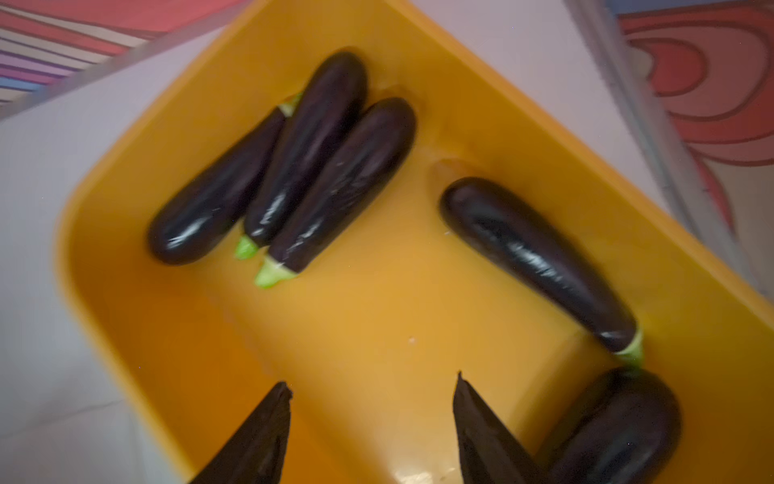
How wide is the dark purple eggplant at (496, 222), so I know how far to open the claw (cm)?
3.4 centimeters or so.
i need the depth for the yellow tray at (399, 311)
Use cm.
Looks like 19.8 centimeters.
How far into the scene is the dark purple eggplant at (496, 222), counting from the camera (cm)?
I'd estimate 16.4 centimeters.
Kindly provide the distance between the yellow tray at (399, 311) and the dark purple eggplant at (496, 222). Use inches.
They're about 3.4 inches apart.
